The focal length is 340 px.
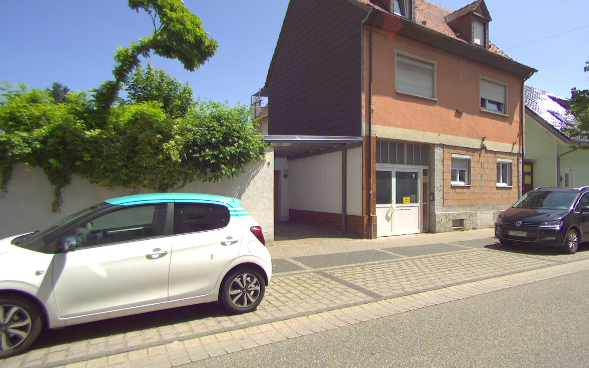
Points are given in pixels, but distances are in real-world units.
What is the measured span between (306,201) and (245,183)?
5044 mm

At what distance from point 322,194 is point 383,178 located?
144 inches

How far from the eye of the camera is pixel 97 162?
7.01m

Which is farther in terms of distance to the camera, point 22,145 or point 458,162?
point 458,162

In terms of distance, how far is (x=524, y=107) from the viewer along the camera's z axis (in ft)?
57.6

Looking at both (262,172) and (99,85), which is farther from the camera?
(262,172)

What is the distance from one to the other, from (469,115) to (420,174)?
3.57 metres

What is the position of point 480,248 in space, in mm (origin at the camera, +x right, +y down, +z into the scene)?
(4827, 1610, 8500)

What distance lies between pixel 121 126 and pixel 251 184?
328 cm

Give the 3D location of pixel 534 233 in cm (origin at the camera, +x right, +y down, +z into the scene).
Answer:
(622, 124, 844)

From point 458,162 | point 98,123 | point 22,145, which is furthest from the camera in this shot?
point 458,162

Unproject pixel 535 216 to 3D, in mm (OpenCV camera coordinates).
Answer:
(6211, 816, 8409)

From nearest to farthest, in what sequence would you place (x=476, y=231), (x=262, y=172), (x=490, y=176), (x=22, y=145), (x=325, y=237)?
(x=22, y=145), (x=262, y=172), (x=325, y=237), (x=476, y=231), (x=490, y=176)

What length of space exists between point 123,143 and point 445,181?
1104 centimetres

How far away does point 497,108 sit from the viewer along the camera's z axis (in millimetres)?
14979

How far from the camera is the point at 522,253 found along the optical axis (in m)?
8.04

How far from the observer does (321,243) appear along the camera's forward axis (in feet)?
30.1

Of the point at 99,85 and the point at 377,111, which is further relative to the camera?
the point at 377,111

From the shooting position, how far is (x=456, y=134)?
1310cm

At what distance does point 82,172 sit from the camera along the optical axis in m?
7.06

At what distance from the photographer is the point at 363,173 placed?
1074 cm

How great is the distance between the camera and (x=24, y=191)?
6764mm

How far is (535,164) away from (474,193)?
708cm
